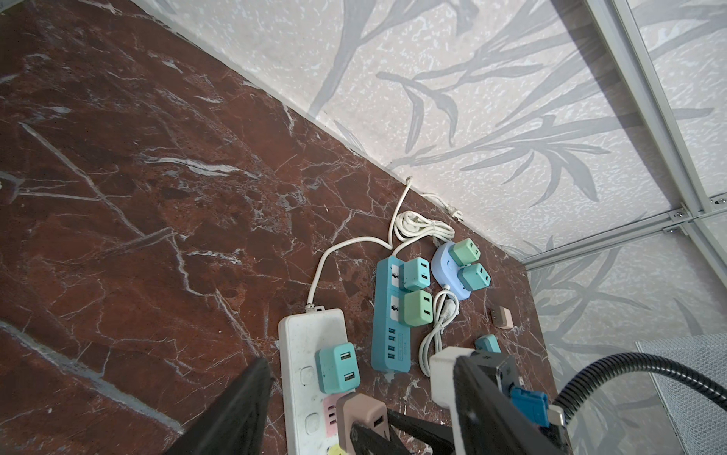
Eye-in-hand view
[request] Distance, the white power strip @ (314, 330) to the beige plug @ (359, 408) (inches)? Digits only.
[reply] 3.9
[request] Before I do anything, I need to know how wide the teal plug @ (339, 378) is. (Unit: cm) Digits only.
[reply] 4.3
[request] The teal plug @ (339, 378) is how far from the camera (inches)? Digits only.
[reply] 9.9
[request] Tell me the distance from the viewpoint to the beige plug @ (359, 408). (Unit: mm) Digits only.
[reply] 228
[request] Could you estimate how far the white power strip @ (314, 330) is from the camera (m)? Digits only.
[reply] 0.302
